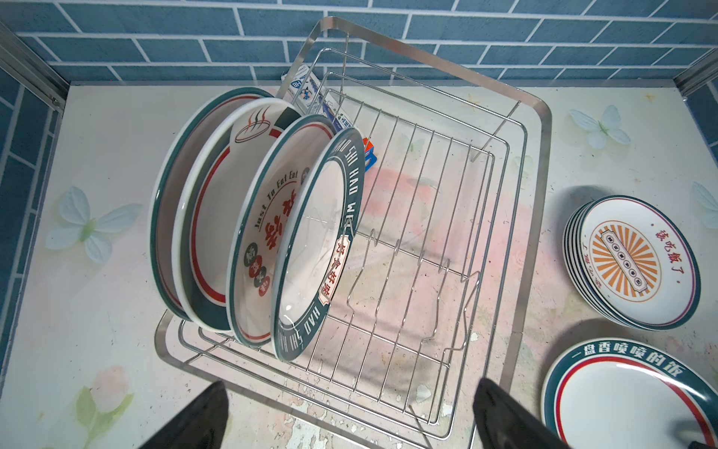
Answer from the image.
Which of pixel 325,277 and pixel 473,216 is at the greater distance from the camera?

pixel 473,216

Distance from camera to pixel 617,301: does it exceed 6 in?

yes

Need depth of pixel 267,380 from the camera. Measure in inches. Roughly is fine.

~12 in

